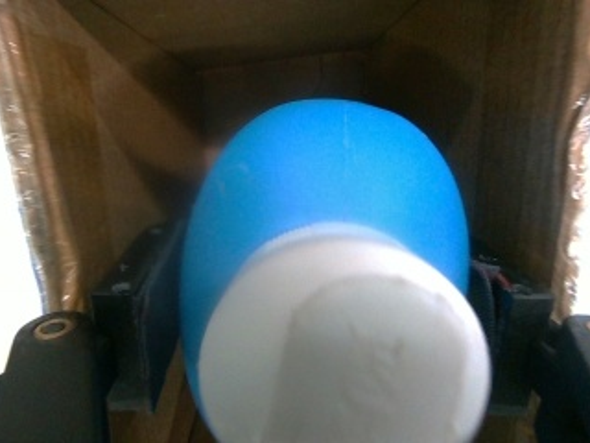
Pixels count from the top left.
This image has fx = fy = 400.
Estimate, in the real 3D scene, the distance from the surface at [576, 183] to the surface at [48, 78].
0.104m
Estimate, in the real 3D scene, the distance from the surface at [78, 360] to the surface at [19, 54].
0.054m
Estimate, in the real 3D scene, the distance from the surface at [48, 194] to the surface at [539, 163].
0.101m
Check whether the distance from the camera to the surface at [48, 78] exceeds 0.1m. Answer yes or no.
no
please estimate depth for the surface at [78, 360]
0.058m
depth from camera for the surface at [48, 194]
0.075m
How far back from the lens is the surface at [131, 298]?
0.067m
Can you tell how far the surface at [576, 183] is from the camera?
0.080m
